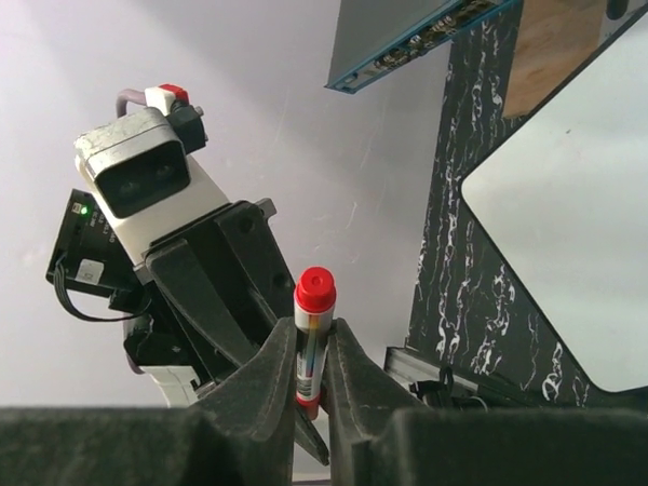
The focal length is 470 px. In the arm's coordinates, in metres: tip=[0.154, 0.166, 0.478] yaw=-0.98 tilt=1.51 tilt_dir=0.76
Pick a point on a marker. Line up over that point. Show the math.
Marker: at (313, 294)
Going straight down, the gripper lands: right of the picture
Gap right in the picture ≈ 0.032 m (measured parallel to the ground, though from here the point appears left of the landing spot)
Gap up in the picture ≈ -0.006 m
Picture right, in the arm's axes = (cos(yaw), sin(yaw)) = (cos(-0.98), sin(-0.98)) = (0.557, -0.830)
Picture up, in the arm's axes = (-sin(yaw), cos(yaw)) = (0.830, 0.557)
Move = gap right × picture right + gap up × picture up = 0.032 × (0.557, -0.830) + (-0.006) × (0.830, 0.557) = (0.013, -0.030) m
Target = tip + move = (0.154, 0.166) + (0.013, -0.030) = (0.167, 0.136) m
Length of the move = √(0.013² + (-0.030)²) = 0.033 m
Already lined up (within 0.02 m)? 0.033 ≥ 0.02, so no
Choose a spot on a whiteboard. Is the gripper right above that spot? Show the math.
Whiteboard: at (622, 197)
Going straight down, the gripper lands: right of the picture
Gap right in the picture ≈ -0.081 m
Gap up in the picture ≈ 0.199 m
Picture right, in the arm's axes = (cos(yaw), sin(yaw)) = (cos(-0.98), sin(-0.98)) = (0.557, -0.830)
Picture up, in the arm's axes = (-sin(yaw), cos(yaw)) = (0.830, 0.557)
Move = gap right × picture right + gap up × picture up = -0.081 × (0.557, -0.830) + 0.199 × (0.830, 0.557) = (0.120, 0.178) m
Target = tip + move = (0.154, 0.166) + (0.120, 0.178) = (0.274, 0.344) m
Length of the move = √(0.120² + 0.178²) = 0.215 m
Lined up (within 0.02 m)? 0.215 ≥ 0.02, so no
